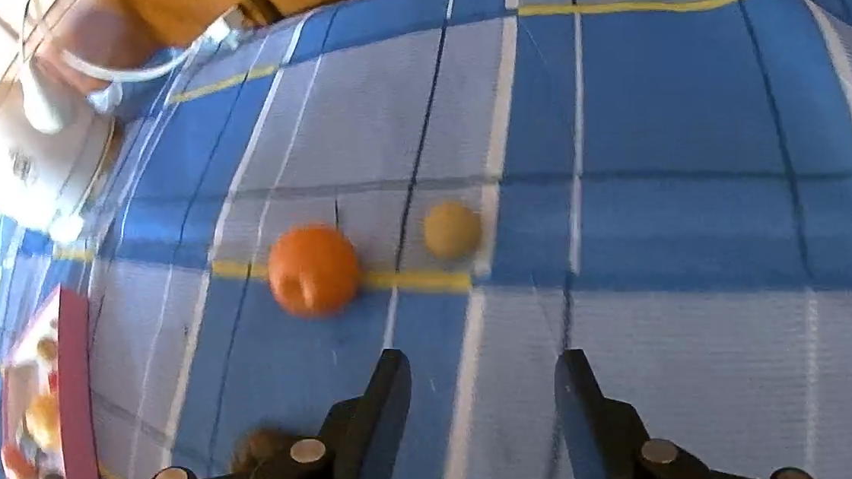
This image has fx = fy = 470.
Can you tell how far the tan fruit is from the camera (centimetres)? Format: JSON -> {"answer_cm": 18.8}
Judging by the image, how wide do you think the tan fruit is (centimetres)? Format: JSON -> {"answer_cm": 2.5}
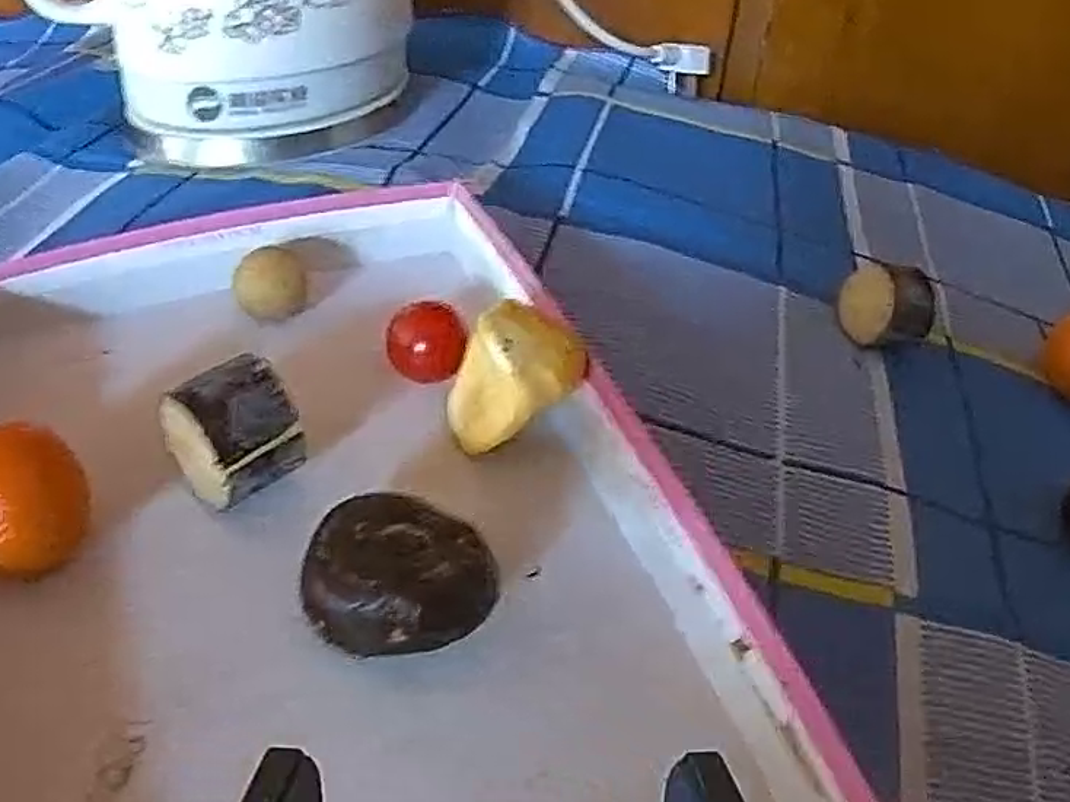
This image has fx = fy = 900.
Can you tell how far the dark round fruit is from the camera (centimetres)? Format: JSON -> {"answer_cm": 19.6}
Judging by the image, how wide do you think the dark round fruit is (centimetres)? Format: JSON -> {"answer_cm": 4.5}
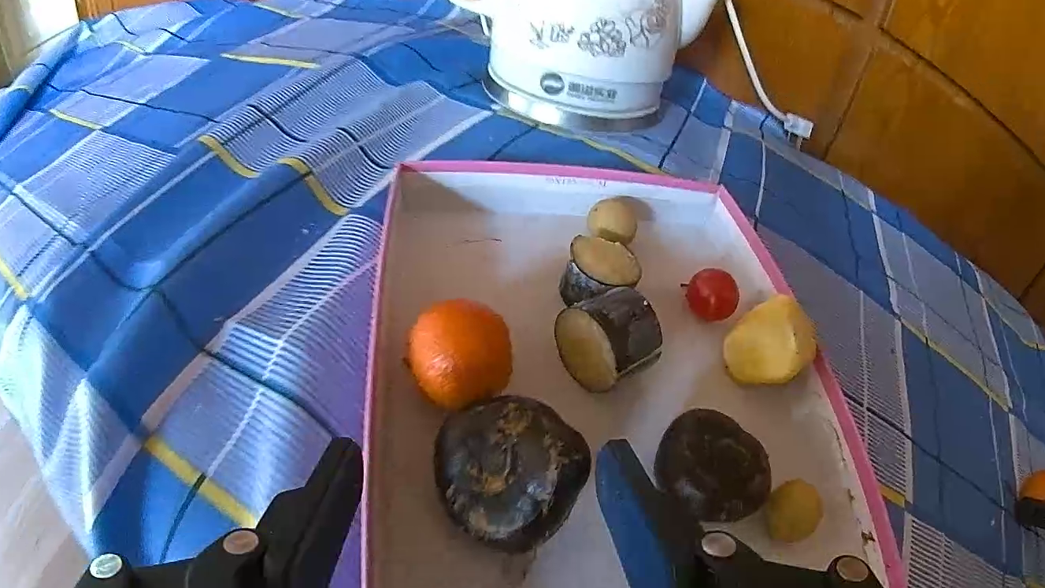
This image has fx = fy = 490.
Can you tell how far the large dark fruit at x=511, y=472 is from the camera (centimetres)? Format: JSON -> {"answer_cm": 13.6}
Judging by the image, how wide do you think the large dark fruit at x=511, y=472 is (centimetres)? Format: JSON -> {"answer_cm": 5.0}
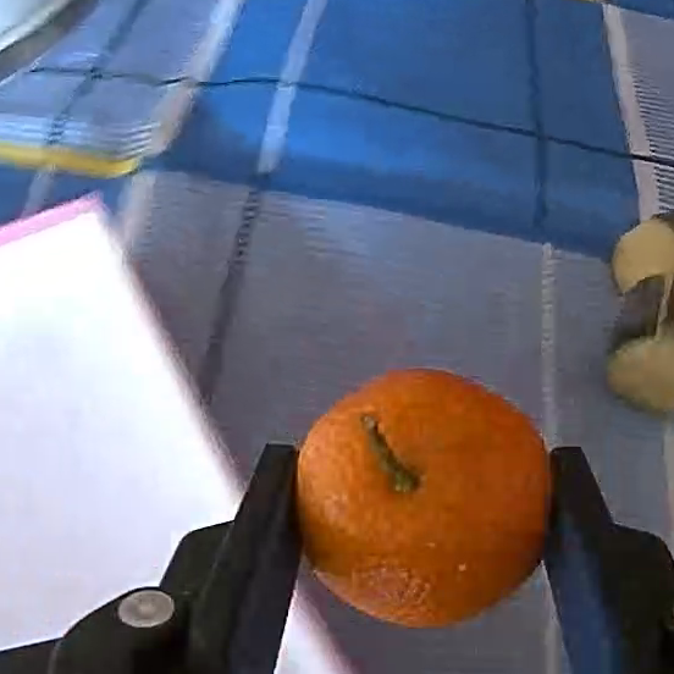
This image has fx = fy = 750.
Can you tell how far the blue checked tablecloth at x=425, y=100 is from the camera (centimetres)? Format: JSON -> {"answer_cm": 27.6}
Judging by the image, how wide do you think the orange tangerine is (centimetres)? Format: JSON -> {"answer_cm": 3.5}
